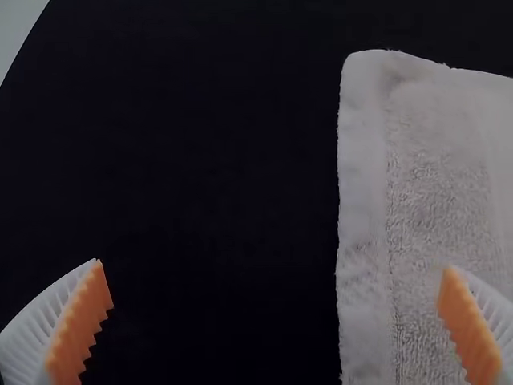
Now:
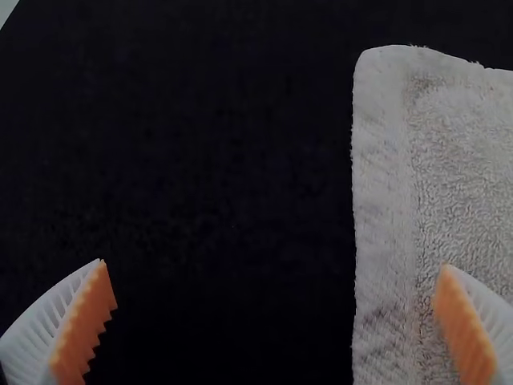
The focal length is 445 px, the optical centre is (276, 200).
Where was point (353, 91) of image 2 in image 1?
[340, 84]
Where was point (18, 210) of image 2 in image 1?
[62, 173]
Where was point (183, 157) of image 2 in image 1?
[206, 132]
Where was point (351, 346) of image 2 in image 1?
[337, 272]
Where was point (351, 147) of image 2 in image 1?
[338, 127]
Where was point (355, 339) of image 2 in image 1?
[340, 267]
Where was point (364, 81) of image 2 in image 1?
[349, 77]
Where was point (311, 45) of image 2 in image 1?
[308, 48]
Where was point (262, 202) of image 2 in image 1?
[269, 166]
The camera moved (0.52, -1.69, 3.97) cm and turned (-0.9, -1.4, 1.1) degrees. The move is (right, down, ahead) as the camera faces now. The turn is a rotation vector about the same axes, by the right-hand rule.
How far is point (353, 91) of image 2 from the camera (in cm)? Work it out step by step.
Match in image 1: (340, 84)
Lens distortion: too large to triangulate
Depth by eye ≈ 15.2 cm
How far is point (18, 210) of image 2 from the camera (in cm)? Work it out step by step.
Match in image 1: (62, 173)
Lens distortion: too large to triangulate
Depth by eye ≈ 14.0 cm
